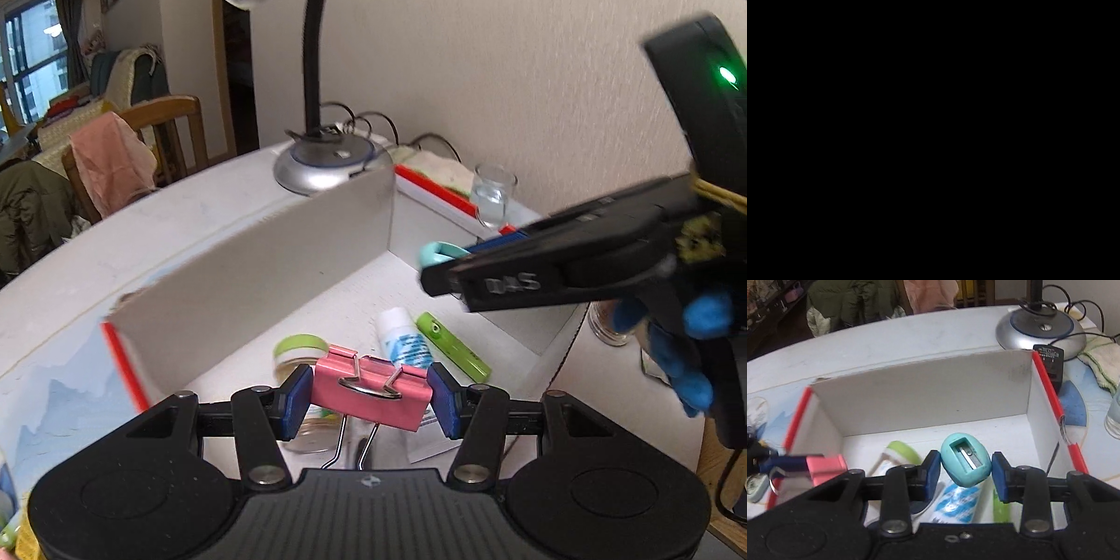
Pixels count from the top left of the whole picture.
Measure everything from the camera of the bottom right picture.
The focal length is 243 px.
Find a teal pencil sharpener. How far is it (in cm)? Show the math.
Position in the image: (966, 463)
Edges: (946, 470), (984, 447)
Span in the image = sqrt((984 - 946)**2 + (470 - 447)**2) = 44 px
Physical span ~ 2.7 cm
Distance from the camera = focal length * physical span / span in the image = 243 * 2.7 / 44 = 14.9 cm
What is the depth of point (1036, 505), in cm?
6.9
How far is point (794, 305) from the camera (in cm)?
285.5
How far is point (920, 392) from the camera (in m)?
0.281
